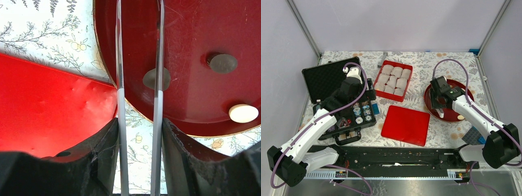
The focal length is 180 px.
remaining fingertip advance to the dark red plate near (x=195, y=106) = 7.6cm.
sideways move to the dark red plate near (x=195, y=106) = Right: 7.9cm.
